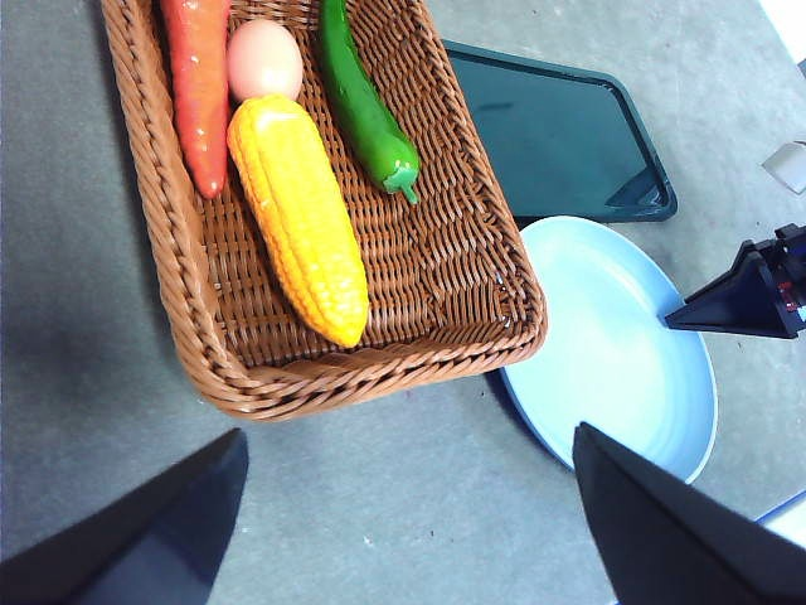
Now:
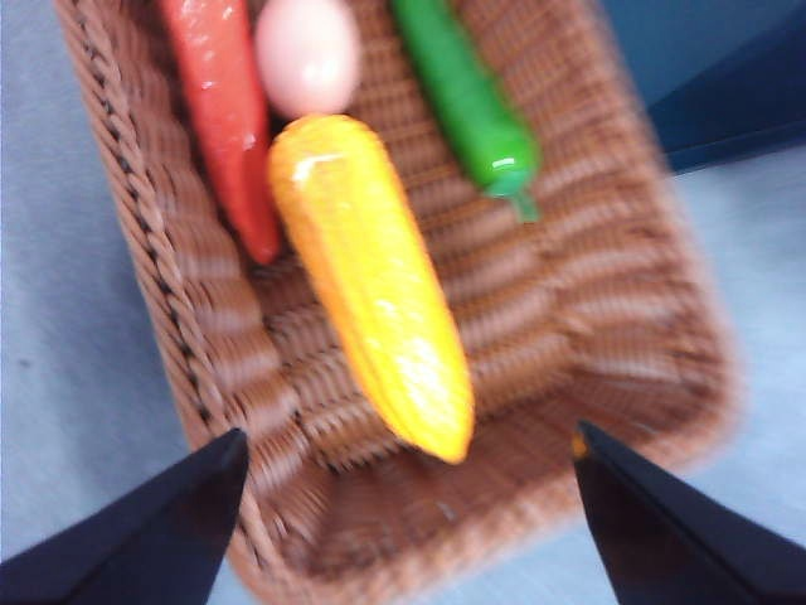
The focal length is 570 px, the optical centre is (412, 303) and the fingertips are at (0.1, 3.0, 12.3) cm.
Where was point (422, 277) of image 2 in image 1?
[342, 210]
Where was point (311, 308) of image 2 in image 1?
[241, 243]
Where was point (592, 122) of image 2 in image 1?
[456, 150]
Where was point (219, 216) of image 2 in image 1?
[182, 156]
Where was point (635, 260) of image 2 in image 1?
[481, 240]
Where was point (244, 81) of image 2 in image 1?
[219, 66]
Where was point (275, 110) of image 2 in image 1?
[234, 98]
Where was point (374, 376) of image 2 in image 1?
[301, 270]
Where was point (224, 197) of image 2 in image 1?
[190, 141]
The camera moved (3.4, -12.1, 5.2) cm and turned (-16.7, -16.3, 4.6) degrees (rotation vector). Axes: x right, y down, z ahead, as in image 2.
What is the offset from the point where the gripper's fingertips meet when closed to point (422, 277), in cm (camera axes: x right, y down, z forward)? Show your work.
In image 1: (342, 210)
Lens distortion: small
With the camera's turn undone = (342, 210) rotated by (16.7, 16.3, -4.6) degrees = (492, 24)
Parallax in y = 24 − 277 = -253 px
Pixels from centre = 24 − 303 = -279 px
Depth = (focal length × move down − pixels from centre × move ahead) ÷ parallax = (570 × (-12.1) − (-279) × 5.2) ÷ (-253) = (-6897 − (-1450.8)) ÷ (-253) = -5446.2 ÷ (-253) = 21.5 cm
Right of the camera = (x − centre x) × depth ÷ focal length = (422 − 412) × 21.5 ÷ 570 = 0.4 cm
Down from the camera = (y − centre y) × depth ÷ focal length = (277 − 303) × 21.5 ÷ 570 = -1.0 cm
From the fingertips = (right, down, depth) − fingertips = (0.4, -1.0, 21.5) − (0.1, 3.0, 12.3) = (0.3, -4.0, 9.2) cm
Is that point where the fingertips would close? no
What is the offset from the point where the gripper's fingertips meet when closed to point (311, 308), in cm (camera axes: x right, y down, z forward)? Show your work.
In image 1: (241, 243)
Lens distortion: small
With the camera's turn undone = (241, 243) rotated by (16.7, 16.3, -4.6) degrees = (392, 79)
Parallax in y = 79 − 308 = -229 px
Pixels from centre = 79 − 303 = -224 px
Depth = (focal length × move down − pixels from centre × move ahead) ÷ parallax = (570 × (-12.1) − (-224) × 5.2) ÷ (-229) = (-6897 − (-1164.8)) ÷ (-229) = -5732.2 ÷ (-229) = 25.0 cm
Right of the camera = (x − centre x) × depth ÷ focal length = (311 − 412) × 25.0 ÷ 570 = -4.4 cm
Down from the camera = (y − centre y) × depth ÷ focal length = (308 − 303) × 25.0 ÷ 570 = 0.2 cm
From the fingertips = (right, down, depth) − fingertips = (-4.4, 0.2, 25.0) − (0.1, 3.0, 12.3) = (-4.5, -2.8, 12.7) cm
Is that point where the fingertips would close? no
